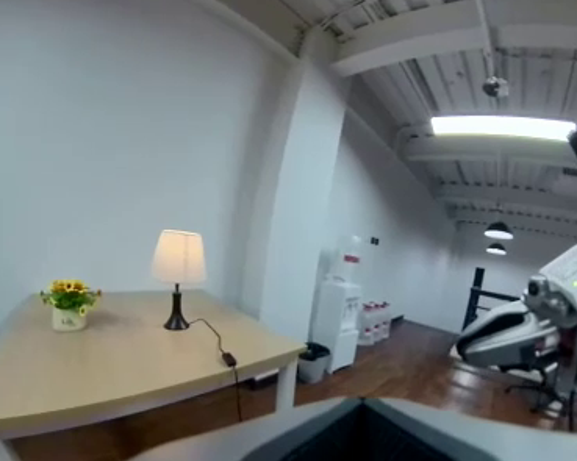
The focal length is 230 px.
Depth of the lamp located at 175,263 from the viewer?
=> 78.5 cm
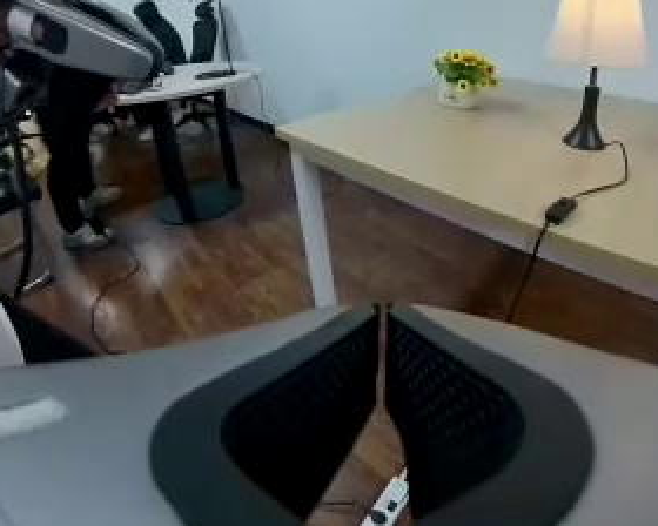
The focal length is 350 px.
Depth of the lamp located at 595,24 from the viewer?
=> 40.7 cm
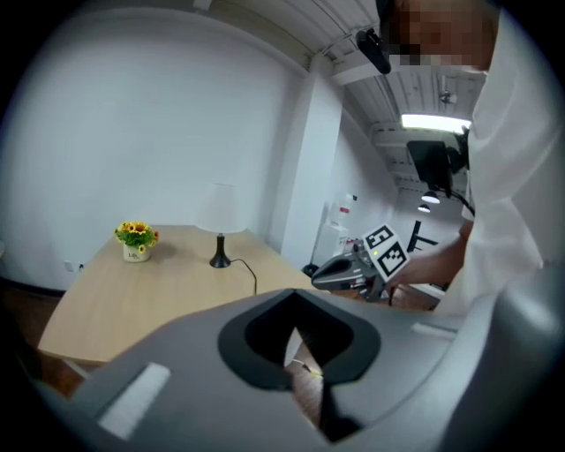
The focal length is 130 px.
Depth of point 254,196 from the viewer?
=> 122.4 cm
